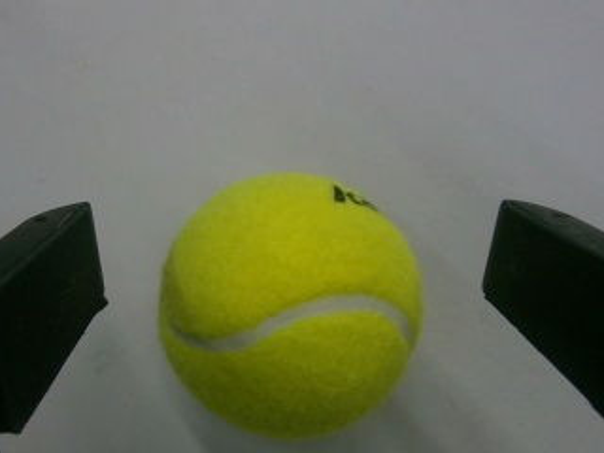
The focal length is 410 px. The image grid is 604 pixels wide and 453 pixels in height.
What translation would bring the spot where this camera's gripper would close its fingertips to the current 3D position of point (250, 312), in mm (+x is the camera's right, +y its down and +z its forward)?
(-13, 16, 2)

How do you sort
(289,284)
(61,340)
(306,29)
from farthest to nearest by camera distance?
(306,29)
(289,284)
(61,340)

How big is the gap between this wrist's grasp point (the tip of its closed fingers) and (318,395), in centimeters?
4.0

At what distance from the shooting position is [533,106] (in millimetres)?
173

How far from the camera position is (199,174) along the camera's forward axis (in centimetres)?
15.9

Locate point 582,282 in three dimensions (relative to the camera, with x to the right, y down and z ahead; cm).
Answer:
(4.8, 1.0, 7.5)

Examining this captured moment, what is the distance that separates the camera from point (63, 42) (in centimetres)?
18.4

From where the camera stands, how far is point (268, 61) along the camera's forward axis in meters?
0.178

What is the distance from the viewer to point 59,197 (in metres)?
0.153

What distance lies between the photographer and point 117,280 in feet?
0.465

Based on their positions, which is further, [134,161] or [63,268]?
[134,161]

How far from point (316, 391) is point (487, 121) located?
125 mm

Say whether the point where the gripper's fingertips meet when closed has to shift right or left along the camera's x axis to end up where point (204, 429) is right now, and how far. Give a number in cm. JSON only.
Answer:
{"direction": "left", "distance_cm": 2.8}

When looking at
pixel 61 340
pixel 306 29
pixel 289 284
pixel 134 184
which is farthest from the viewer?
pixel 306 29

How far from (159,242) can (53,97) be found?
89 mm

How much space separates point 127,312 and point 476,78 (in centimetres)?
16.7

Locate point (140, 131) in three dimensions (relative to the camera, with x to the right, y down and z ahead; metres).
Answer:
(-0.068, -0.040, 0.166)

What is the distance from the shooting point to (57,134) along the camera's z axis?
0.538ft

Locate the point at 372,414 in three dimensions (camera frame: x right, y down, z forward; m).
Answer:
(0.021, 0.058, 0.127)

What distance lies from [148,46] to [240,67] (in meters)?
0.047

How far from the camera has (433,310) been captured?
0.460 ft

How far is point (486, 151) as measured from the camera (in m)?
0.164

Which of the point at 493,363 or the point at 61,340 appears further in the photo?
the point at 493,363

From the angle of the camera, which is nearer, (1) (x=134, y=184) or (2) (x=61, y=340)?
(2) (x=61, y=340)

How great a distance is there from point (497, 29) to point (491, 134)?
59 millimetres

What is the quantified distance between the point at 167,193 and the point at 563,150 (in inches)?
6.01

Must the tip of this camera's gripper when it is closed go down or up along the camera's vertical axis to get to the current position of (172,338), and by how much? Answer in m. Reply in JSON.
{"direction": "down", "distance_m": 0.026}
